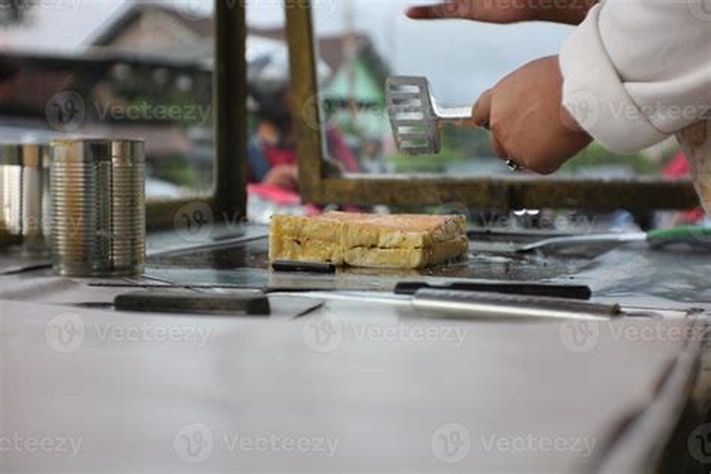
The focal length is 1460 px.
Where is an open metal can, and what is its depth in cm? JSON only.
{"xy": [98, 207], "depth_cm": 129.2}
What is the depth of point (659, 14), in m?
1.13
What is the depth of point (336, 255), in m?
1.37
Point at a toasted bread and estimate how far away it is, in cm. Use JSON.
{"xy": [369, 239], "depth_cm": 136.7}
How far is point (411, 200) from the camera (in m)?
1.85
